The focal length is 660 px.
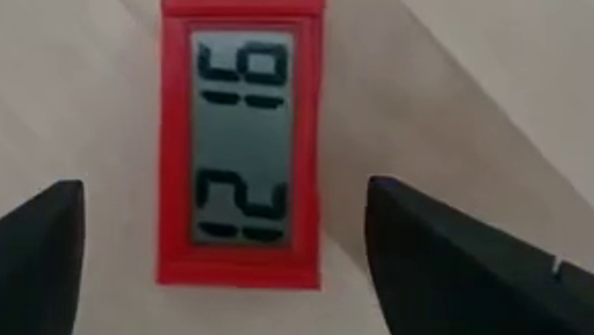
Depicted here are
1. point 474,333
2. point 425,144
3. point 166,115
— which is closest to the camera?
point 474,333

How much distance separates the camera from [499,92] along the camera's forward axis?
15.9 centimetres

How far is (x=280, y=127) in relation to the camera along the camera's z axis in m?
0.141

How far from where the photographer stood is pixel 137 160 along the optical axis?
15.2 centimetres

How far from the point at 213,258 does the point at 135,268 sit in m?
0.024

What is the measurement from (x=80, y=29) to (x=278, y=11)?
0.158 ft

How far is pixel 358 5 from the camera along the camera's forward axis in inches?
6.07

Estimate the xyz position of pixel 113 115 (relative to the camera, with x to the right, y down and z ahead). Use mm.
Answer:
(-43, -12, 151)

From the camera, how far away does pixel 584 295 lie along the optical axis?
75 mm

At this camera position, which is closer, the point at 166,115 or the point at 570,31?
the point at 166,115

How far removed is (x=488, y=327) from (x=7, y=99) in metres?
0.117

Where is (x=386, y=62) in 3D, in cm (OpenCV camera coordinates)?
(2.0, -2.4, 15.6)

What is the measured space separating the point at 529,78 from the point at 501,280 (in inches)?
3.66

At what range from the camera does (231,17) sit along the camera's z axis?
0.448ft

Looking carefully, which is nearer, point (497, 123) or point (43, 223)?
point (43, 223)

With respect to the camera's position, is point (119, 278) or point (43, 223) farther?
point (119, 278)

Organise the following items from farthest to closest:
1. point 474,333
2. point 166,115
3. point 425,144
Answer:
point 425,144, point 166,115, point 474,333

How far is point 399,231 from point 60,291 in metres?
0.047

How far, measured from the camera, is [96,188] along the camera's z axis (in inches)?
5.96

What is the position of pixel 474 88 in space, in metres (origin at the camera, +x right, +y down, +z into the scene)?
(0.039, -0.018, 0.158)

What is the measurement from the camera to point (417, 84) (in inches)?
6.17

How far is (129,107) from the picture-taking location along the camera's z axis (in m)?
0.151

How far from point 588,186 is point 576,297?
9.5 cm
